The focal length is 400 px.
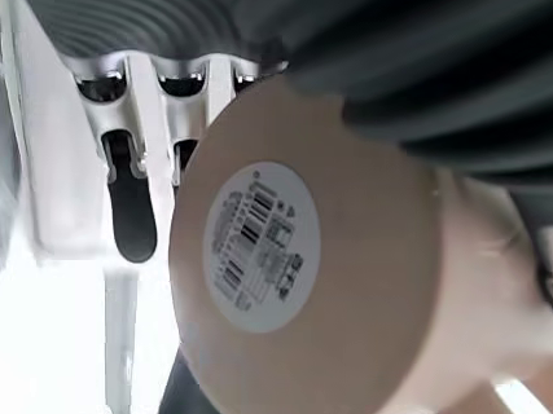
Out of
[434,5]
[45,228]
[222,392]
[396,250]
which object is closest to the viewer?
[434,5]

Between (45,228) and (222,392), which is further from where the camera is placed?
(45,228)

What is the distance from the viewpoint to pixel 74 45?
97 mm

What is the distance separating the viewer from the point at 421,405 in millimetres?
81

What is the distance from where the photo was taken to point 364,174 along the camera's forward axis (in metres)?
0.08

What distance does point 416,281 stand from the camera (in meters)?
0.07

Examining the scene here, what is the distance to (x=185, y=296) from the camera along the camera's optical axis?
0.11m

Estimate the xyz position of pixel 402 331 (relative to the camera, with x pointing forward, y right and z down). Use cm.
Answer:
(7.5, 2.3, 2.3)

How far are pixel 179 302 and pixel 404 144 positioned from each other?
7.7 centimetres

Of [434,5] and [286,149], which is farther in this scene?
[286,149]

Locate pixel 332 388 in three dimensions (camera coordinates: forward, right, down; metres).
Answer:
(0.083, 0.011, 0.038)

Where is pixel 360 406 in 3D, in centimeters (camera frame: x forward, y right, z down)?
(8.0, 1.6, 4.0)

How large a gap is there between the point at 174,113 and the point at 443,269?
101mm

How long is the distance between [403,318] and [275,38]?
0.05 m

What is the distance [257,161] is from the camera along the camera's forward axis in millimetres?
94

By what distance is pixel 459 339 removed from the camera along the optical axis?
0.08 metres

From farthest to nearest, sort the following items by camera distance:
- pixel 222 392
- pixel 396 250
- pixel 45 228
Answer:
pixel 45 228, pixel 222 392, pixel 396 250

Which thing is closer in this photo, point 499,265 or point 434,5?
point 434,5

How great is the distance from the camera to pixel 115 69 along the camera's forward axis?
0.11m

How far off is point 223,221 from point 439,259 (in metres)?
0.05

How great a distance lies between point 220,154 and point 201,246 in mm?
25

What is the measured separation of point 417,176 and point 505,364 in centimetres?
4.8

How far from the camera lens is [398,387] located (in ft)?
0.25
